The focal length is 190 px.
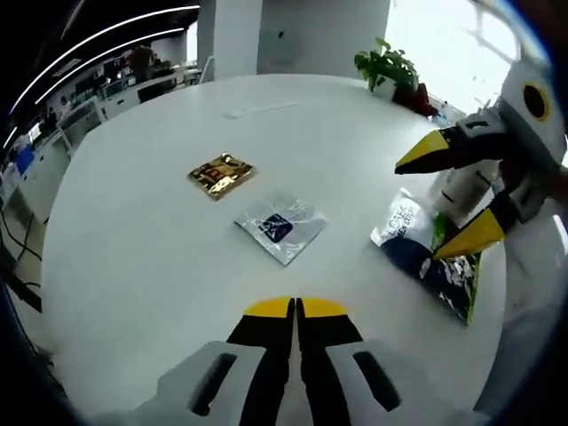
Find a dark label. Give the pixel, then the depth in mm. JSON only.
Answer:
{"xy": [280, 225], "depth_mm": 165}

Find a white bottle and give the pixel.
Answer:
(461, 188)

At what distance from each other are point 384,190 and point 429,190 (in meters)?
0.10

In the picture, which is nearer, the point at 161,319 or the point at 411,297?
the point at 161,319

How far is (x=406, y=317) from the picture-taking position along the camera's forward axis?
113mm

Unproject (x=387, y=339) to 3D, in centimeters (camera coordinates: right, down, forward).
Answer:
(7.4, 9.4, 10.2)

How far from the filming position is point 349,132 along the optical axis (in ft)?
1.06

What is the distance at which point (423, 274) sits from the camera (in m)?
0.14

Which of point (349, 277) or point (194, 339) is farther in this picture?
point (349, 277)

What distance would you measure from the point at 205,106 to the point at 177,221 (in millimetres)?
376

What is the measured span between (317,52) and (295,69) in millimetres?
488

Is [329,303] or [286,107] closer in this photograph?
[329,303]

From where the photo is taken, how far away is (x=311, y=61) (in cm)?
214.6

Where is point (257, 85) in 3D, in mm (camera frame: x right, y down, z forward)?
(-112, -467, 571)

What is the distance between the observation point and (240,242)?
15.1cm

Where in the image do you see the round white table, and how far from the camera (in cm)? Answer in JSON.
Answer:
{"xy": [133, 231], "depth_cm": 14.3}

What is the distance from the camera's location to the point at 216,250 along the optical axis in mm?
143

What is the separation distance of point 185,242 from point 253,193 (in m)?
0.08

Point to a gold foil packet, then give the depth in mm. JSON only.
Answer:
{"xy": [220, 174], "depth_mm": 204}

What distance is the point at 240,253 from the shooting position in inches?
5.67

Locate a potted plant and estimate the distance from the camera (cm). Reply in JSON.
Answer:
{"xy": [388, 68], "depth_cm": 61.2}

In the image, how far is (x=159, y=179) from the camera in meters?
0.20
